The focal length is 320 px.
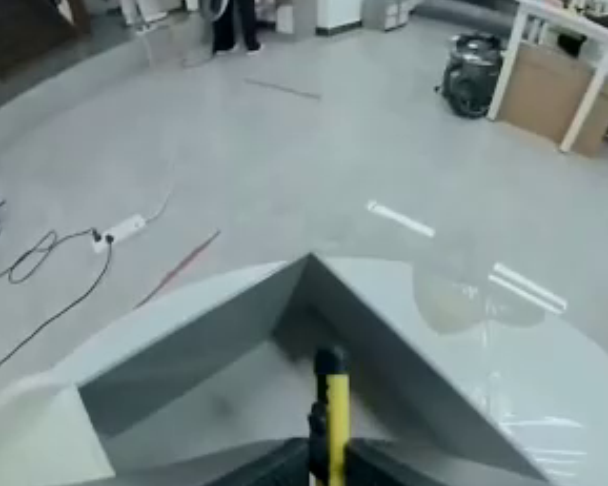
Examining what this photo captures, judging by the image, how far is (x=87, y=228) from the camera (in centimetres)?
124.8

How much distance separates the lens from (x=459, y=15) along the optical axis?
150.58 inches

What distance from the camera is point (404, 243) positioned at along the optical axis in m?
1.104

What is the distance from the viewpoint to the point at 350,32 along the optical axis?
10.324 feet

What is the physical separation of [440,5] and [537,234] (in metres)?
4.660

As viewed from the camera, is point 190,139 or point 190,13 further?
point 190,13

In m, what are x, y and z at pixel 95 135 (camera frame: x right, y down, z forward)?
(-1.340, -0.716, 1.836)

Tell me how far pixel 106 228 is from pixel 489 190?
66.16 inches

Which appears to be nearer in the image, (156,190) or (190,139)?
(156,190)

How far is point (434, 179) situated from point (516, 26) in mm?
1041

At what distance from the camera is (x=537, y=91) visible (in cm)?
151.0

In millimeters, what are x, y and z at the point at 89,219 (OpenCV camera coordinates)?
(-958, -123, 1284)

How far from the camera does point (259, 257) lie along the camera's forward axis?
1.095 metres

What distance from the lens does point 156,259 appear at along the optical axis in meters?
1.111

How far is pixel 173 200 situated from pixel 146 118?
96.5cm

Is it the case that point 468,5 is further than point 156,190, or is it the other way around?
point 468,5

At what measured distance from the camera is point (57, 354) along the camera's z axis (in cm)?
86.5

